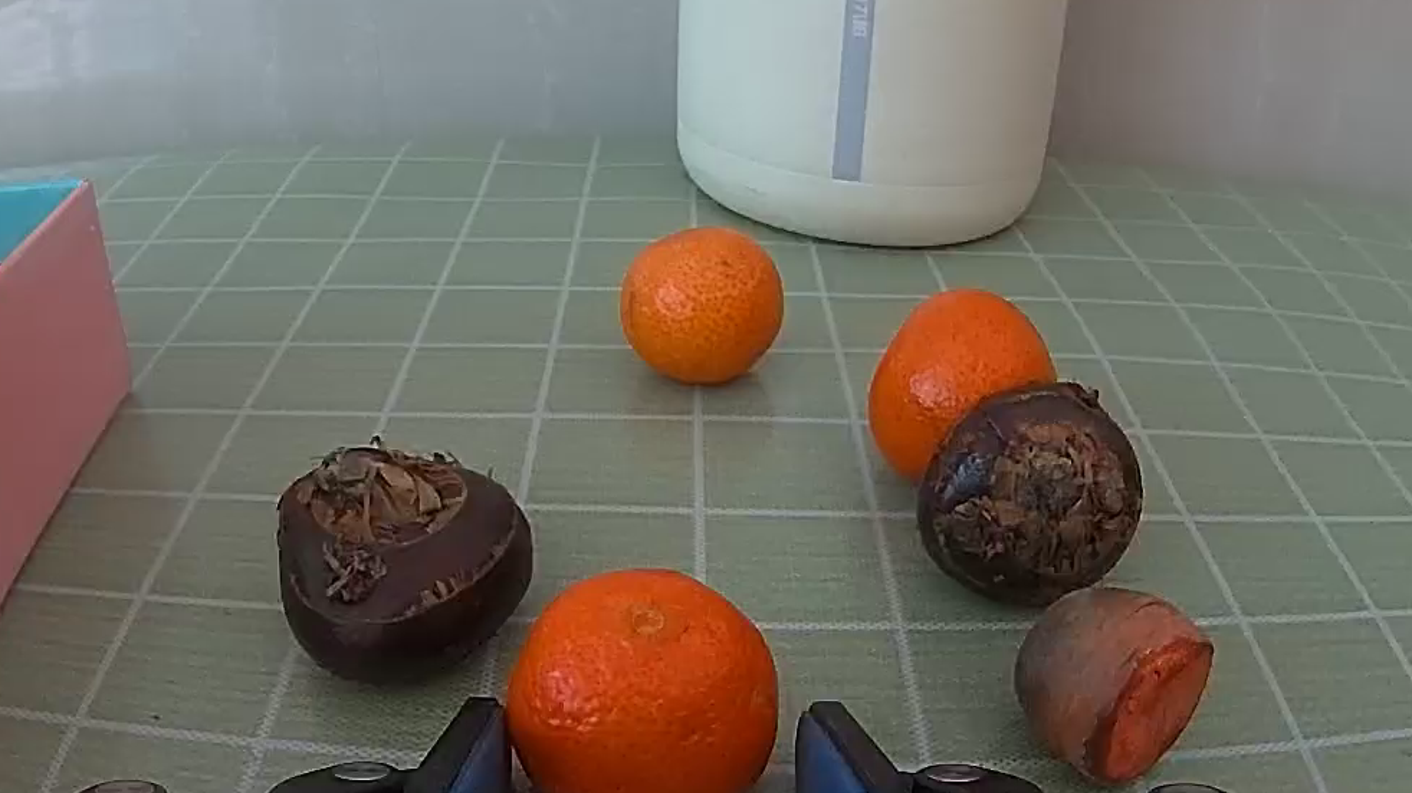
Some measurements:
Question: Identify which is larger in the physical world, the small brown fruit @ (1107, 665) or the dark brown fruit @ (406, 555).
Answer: dark brown fruit

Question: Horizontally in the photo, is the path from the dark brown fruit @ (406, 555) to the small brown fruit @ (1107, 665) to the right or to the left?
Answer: right

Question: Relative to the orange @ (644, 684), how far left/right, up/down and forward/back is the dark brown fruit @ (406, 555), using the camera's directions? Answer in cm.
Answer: left: 4.0; up: 1.4; forward: 3.5

